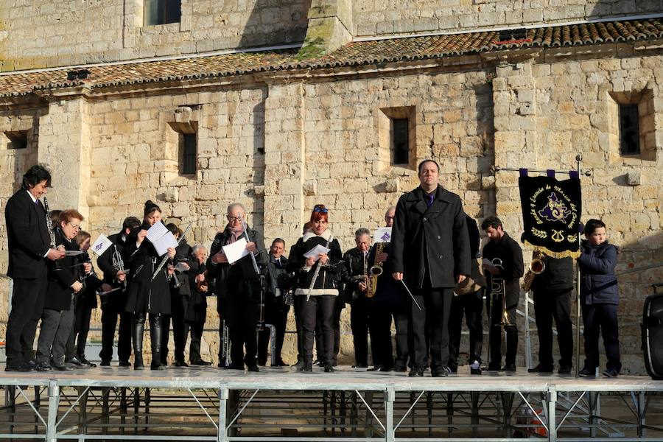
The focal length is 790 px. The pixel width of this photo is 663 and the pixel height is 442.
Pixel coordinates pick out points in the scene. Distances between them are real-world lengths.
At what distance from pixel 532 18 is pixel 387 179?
17.8 ft

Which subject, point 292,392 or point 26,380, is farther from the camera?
point 292,392

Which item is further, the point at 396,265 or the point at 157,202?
the point at 157,202

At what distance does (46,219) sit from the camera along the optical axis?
8.22 m

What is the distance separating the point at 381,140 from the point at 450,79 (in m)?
1.81

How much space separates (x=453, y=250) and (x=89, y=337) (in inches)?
433

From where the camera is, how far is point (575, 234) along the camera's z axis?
8.55m

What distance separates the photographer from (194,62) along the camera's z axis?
60.5 feet

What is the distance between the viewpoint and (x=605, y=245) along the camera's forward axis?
883 centimetres

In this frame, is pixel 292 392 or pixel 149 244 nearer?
pixel 149 244

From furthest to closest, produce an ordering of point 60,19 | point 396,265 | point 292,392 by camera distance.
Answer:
point 60,19 → point 292,392 → point 396,265

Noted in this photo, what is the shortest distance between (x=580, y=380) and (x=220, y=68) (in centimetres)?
1211

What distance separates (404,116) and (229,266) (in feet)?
27.5

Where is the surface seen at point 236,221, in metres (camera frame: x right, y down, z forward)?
(-1.05, 0.00, 8.68)

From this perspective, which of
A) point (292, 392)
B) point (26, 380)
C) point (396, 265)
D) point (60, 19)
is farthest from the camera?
point (60, 19)

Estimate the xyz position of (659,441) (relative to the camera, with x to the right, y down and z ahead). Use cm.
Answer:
(266, 179, 640)

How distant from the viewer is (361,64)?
15906 mm

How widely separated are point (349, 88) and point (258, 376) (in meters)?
9.82

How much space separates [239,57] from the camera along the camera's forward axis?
1814cm

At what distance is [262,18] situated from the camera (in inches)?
757

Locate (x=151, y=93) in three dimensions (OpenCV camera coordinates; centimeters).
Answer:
(-394, -280, 1731)

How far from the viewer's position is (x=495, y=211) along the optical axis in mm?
14898

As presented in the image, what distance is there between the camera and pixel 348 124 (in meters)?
16.0
